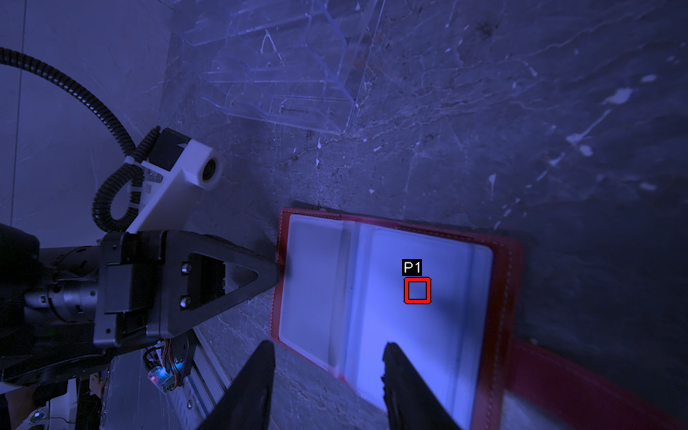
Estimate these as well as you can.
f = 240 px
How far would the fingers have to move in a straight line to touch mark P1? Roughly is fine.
Approximately 0.06 m.
